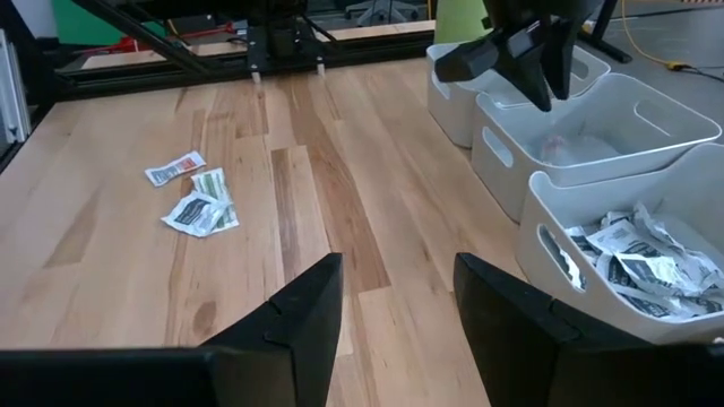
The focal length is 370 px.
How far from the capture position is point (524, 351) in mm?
68

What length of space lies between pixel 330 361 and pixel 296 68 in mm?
601

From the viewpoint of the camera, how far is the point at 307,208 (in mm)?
384

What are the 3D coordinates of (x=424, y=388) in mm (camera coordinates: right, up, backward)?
(38, -127, -252)

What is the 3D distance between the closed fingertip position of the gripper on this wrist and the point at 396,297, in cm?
20.3

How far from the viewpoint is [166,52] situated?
564 millimetres

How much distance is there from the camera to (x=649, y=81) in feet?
7.927

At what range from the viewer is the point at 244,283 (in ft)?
1.042

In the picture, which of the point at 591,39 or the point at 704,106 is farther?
the point at 591,39

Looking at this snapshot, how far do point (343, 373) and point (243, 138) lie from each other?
33.6 cm

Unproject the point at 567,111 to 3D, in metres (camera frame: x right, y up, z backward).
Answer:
(0.234, 0.110, -0.434)

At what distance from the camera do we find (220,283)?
0.317 metres

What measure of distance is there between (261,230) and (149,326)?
4.83 inches

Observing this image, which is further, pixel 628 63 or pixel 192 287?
pixel 628 63

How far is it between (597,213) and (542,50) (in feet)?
0.521

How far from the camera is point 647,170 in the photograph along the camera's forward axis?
0.325 meters

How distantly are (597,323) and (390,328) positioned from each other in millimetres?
234

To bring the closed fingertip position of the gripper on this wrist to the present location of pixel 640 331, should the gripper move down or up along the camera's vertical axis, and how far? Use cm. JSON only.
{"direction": "down", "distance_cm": 5.5}

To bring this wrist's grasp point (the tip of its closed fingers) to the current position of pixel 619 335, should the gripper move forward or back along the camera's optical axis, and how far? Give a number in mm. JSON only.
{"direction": "back", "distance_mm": 48}

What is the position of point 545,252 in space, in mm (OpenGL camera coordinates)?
(132, -37, -275)

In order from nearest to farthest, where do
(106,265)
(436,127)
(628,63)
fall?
1. (106,265)
2. (436,127)
3. (628,63)

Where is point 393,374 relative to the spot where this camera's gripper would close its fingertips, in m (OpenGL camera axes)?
(0.006, -0.102, -0.149)

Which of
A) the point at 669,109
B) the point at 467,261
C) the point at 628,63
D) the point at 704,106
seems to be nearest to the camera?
the point at 467,261

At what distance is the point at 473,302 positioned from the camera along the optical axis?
0.294ft

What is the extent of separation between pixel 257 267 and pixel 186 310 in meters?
0.065

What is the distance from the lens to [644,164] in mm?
318

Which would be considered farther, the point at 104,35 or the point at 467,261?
the point at 104,35
